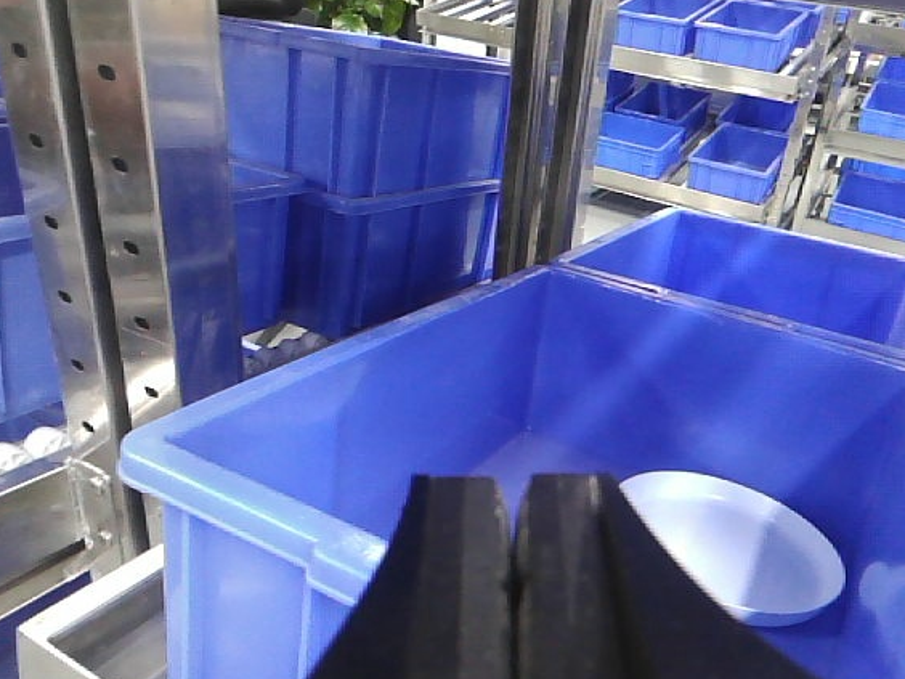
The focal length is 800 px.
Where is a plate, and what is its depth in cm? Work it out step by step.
Pixel: (748, 548)
Edges: (674, 472), (816, 614)
Span in the image = sqrt((816 - 674)**2 + (614 - 472)**2) = 201 px
Real span ~ 15.3 cm
Distance from the camera = focal length * real span / span in the image = 800 * 15.3 / 201 = 60.9 cm
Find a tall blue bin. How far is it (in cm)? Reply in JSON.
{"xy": [868, 299], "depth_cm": 106.3}
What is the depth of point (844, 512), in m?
0.648
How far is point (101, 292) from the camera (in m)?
0.505
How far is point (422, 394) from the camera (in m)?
0.577
